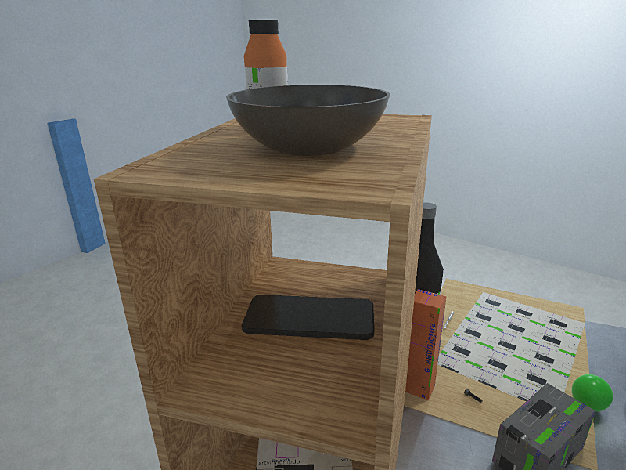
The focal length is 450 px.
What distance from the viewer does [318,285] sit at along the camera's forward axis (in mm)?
627

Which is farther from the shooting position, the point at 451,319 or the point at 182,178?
the point at 451,319

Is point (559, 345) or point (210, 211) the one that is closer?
point (210, 211)

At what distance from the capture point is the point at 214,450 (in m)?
0.57

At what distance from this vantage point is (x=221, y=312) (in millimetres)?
549

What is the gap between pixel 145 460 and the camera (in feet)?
5.66

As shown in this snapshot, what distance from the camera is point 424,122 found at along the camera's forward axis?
0.52 m

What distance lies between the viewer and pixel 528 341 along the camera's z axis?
879mm

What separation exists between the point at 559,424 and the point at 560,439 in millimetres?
28

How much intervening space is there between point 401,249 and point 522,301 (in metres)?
0.84

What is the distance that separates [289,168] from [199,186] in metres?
0.08

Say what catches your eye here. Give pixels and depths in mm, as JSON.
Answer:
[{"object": "box", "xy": [425, 343], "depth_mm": 705}, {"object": "ball", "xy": [592, 392], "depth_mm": 694}]

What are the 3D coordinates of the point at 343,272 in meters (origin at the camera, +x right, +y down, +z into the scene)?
(0.046, 0.055, 0.660)

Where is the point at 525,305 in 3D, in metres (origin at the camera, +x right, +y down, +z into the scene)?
(0.472, 0.157, 0.991)

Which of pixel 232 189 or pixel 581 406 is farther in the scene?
pixel 581 406

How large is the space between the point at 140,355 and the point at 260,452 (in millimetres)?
285

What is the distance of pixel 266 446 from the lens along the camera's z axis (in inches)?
24.21

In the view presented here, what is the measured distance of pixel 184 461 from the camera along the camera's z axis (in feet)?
1.63
